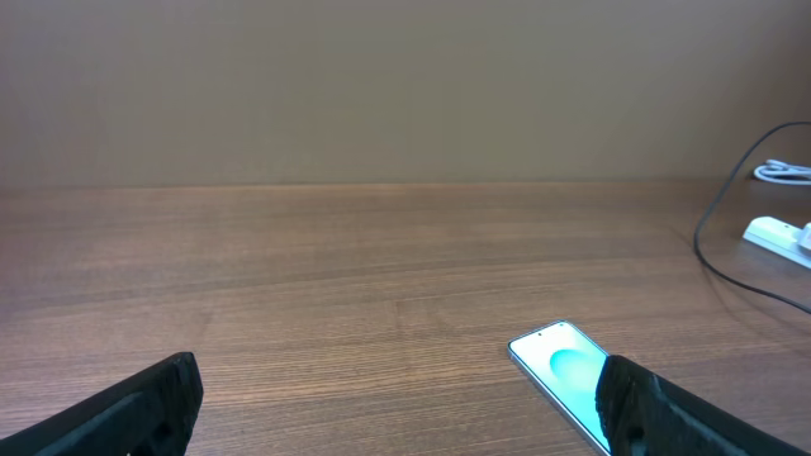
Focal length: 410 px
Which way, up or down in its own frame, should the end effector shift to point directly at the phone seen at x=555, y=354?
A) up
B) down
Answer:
B)
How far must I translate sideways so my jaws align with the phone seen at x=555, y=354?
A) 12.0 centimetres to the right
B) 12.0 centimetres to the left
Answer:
A)
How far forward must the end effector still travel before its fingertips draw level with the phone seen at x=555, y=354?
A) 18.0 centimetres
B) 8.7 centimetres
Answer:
A)
